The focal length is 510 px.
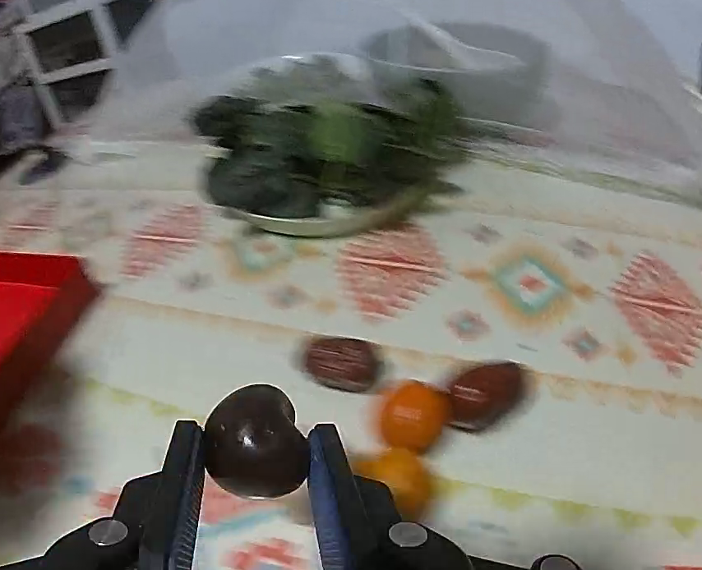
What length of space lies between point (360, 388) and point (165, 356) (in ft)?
0.400

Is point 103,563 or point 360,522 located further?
point 360,522

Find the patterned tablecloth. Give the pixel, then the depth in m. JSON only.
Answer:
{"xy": [546, 528], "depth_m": 0.192}

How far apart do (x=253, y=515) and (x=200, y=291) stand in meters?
0.168

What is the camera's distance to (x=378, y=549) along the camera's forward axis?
75mm

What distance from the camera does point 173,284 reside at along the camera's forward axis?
1.114 feet

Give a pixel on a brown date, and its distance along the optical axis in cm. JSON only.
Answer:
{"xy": [342, 364], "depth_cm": 24.6}

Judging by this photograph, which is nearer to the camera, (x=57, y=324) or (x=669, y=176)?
(x=57, y=324)

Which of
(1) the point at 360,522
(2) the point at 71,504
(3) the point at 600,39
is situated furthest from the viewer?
(3) the point at 600,39

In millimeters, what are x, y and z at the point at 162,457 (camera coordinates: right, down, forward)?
(-94, 89, 234)

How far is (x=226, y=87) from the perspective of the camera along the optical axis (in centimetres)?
53.1

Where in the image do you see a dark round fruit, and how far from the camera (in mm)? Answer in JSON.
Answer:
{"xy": [258, 450], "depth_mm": 109}

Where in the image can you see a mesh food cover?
[422, 11]

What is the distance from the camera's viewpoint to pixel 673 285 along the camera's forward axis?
0.292 m

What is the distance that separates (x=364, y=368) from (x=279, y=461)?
0.449 ft

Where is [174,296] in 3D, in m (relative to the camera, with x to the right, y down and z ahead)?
(-0.120, 0.008, 0.329)

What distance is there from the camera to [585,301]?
0.290 m

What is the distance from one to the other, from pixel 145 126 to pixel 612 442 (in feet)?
1.765

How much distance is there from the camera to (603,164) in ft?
1.237

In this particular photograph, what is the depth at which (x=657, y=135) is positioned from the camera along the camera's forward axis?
1.146ft

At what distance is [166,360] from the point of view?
28.6cm

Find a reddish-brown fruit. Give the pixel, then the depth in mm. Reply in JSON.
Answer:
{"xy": [490, 390], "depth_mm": 221}
